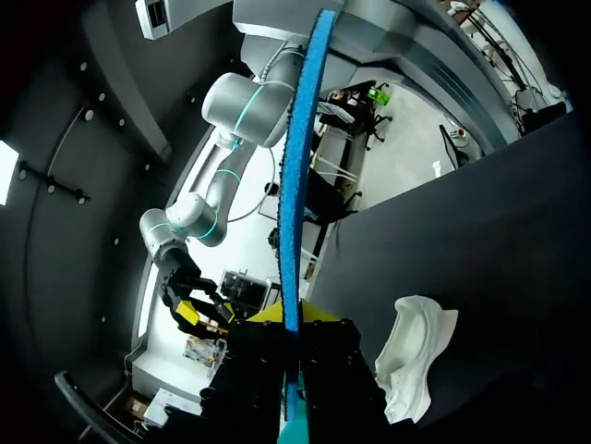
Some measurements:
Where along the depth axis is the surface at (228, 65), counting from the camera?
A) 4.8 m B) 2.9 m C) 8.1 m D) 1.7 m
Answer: B
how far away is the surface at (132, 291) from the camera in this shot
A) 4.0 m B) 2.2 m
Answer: B
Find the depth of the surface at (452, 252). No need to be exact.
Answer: 0.3 m
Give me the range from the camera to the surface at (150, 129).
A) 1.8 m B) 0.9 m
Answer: A
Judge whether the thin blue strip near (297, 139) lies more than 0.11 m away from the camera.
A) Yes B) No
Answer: B
